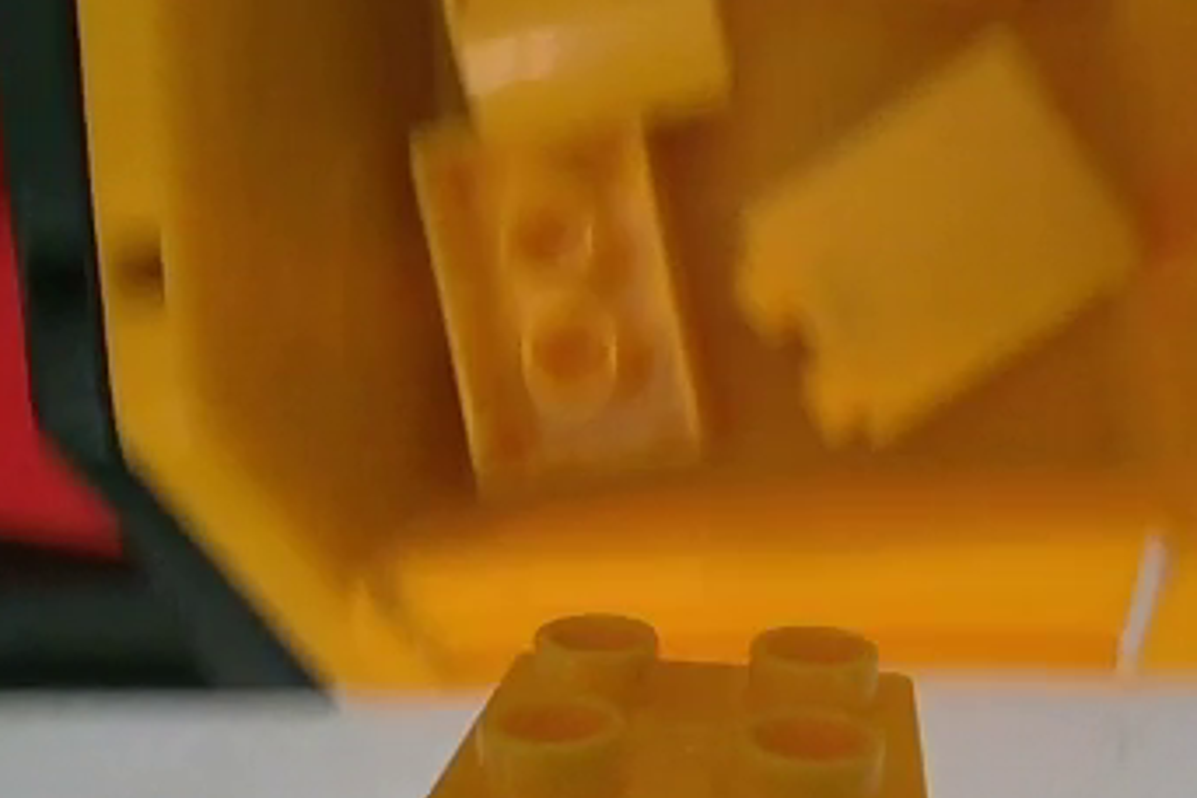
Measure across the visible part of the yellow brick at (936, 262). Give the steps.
True span ≈ 3.3 cm
Endpoints: (855, 137), (1002, 363)
Apparent span = √((1002 - 855)² + (363 - 137)²) = 270 px
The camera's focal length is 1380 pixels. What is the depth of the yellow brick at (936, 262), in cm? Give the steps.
Depth = focal length · true span / apparent span = 1380 · 3.3 / 270 = 16.9 cm
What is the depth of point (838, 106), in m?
0.20
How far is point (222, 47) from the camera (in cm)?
14.6
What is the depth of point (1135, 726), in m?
0.20
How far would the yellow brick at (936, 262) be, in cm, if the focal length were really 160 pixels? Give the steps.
Depth = focal length · true span / apparent span = 160 · 3.3 / 270 = 2.0 cm
